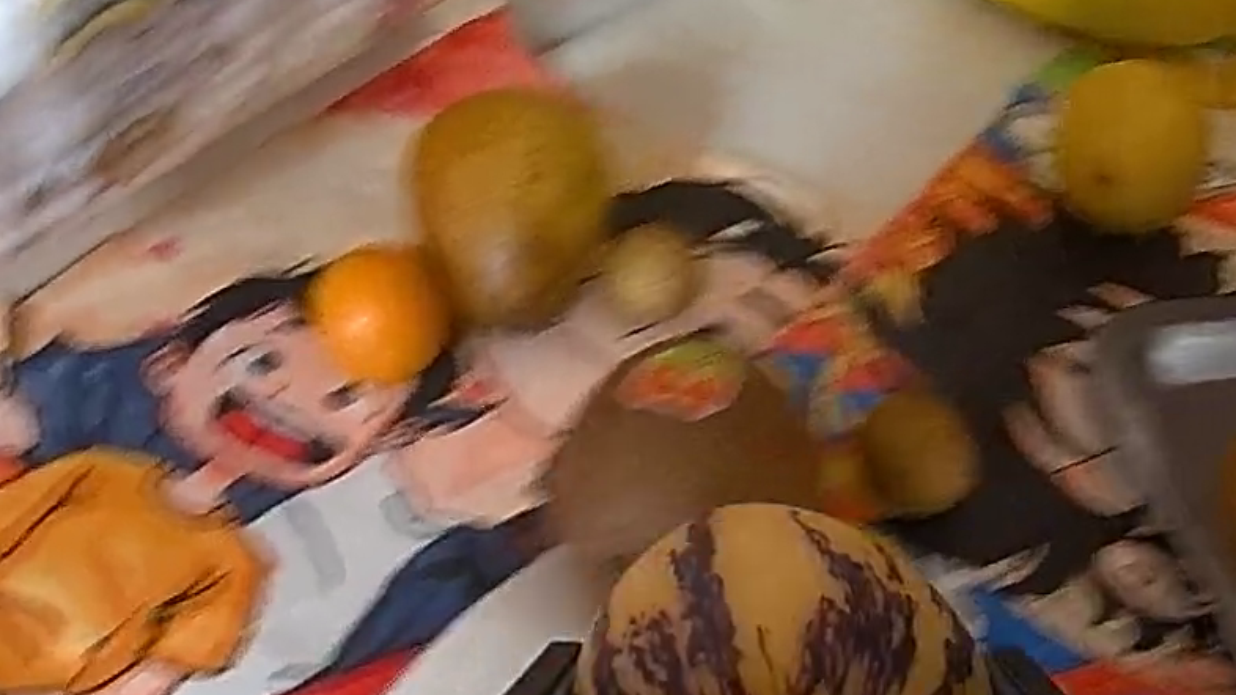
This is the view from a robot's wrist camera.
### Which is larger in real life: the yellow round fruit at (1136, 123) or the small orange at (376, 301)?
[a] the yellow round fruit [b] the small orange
a

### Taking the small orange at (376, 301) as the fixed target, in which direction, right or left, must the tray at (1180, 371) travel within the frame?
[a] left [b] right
a

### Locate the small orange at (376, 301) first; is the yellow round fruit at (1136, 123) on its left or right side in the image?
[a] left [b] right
b

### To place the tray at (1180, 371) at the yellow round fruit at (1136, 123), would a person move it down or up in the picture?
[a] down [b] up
b

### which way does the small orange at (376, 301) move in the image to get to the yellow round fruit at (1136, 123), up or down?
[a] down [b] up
b

